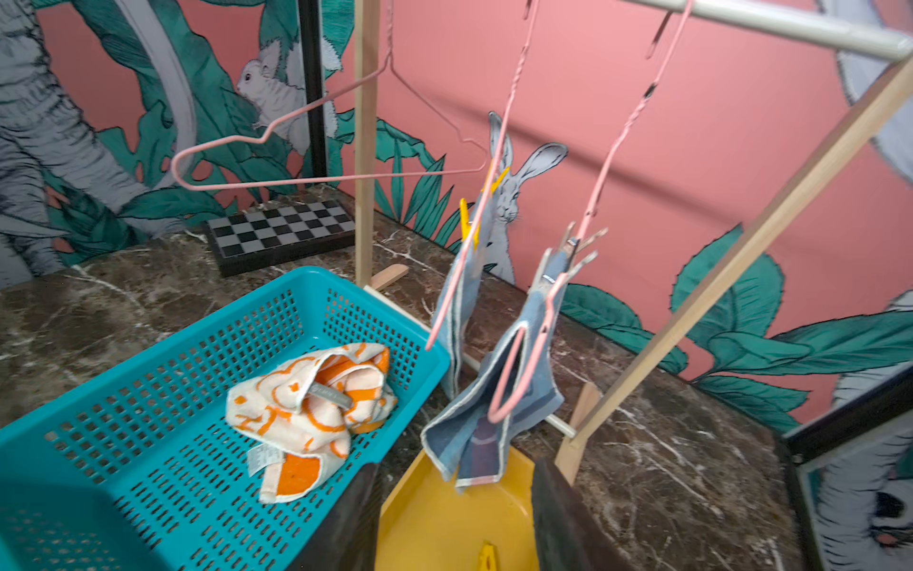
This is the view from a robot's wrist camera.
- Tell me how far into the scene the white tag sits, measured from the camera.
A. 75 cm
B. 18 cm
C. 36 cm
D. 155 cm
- C
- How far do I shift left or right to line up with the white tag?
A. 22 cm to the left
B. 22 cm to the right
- A
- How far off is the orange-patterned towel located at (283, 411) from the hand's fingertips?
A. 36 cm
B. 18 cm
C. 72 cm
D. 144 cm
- A
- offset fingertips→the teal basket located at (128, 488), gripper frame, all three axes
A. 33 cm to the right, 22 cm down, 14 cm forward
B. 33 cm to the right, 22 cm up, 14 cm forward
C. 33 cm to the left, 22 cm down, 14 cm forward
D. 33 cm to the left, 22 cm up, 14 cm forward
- C
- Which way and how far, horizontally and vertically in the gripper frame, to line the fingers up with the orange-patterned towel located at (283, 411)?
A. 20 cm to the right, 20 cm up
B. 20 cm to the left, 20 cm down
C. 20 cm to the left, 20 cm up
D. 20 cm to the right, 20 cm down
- B
